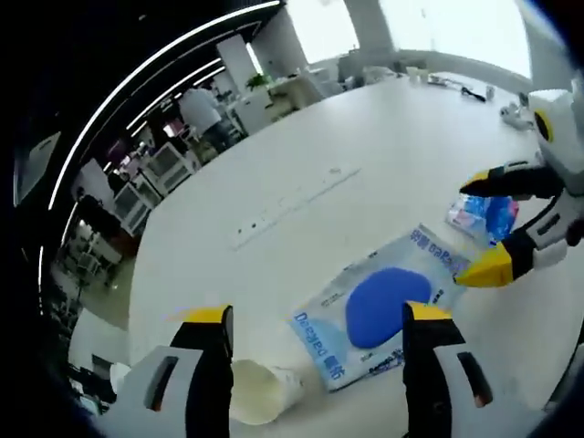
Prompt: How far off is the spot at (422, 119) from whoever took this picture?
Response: 0.45 m

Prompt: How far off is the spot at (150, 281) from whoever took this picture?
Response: 0.38 m

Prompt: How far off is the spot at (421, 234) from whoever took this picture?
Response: 0.23 m

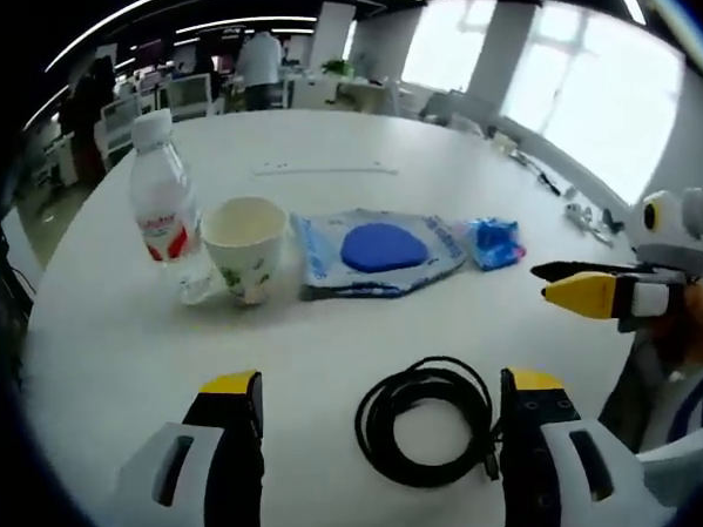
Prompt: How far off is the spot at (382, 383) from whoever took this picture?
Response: 0.18 m

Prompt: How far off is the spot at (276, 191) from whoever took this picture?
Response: 0.37 m

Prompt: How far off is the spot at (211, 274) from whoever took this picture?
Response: 0.24 m

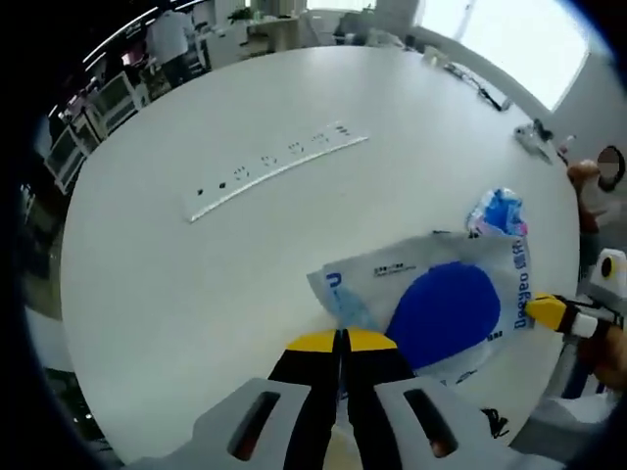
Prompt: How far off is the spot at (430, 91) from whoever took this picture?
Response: 0.44 m

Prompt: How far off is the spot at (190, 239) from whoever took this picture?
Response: 0.20 m

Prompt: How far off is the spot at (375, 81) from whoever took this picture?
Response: 0.41 m

